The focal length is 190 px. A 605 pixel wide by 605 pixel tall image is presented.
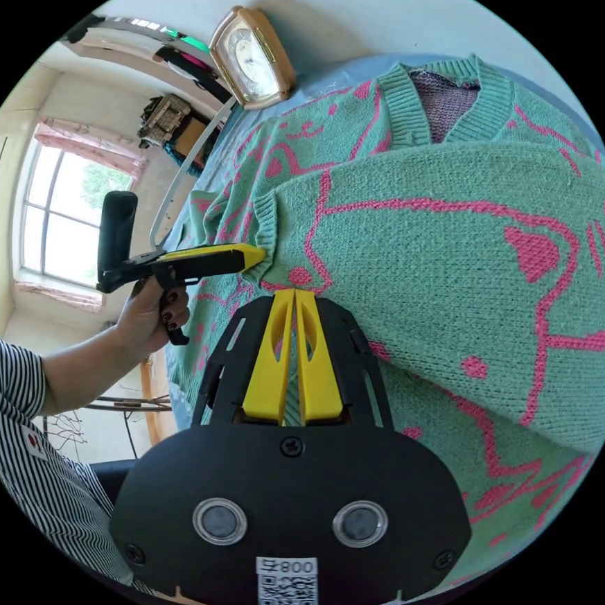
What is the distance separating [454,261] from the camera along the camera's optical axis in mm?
133

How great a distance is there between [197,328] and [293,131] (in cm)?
51.8

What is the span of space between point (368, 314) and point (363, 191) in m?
0.139

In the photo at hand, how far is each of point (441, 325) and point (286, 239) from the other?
22.6cm

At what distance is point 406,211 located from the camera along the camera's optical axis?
16.3 cm

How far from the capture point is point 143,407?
50.97 inches

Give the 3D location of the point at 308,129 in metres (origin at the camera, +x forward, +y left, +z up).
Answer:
(0.305, -0.017, 0.355)

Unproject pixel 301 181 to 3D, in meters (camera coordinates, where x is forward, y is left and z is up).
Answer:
(0.247, 0.000, 0.174)

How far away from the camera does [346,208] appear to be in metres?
0.210

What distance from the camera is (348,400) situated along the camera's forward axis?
64 millimetres

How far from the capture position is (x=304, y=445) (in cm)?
4.6

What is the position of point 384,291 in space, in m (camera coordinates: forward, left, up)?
(0.175, -0.077, 0.010)

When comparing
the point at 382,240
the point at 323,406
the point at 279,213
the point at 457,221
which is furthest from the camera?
the point at 279,213

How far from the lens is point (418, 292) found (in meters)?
0.153

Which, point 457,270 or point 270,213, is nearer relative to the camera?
point 457,270

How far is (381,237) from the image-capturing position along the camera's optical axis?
0.180 m

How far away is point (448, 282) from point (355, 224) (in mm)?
115

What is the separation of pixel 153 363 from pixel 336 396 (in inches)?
202.27

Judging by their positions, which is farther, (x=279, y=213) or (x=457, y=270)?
(x=279, y=213)

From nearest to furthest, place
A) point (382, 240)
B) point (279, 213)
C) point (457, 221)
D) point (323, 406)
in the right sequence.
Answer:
1. point (323, 406)
2. point (457, 221)
3. point (382, 240)
4. point (279, 213)

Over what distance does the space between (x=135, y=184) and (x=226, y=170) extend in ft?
11.285

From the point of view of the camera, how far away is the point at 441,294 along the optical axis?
0.458 feet
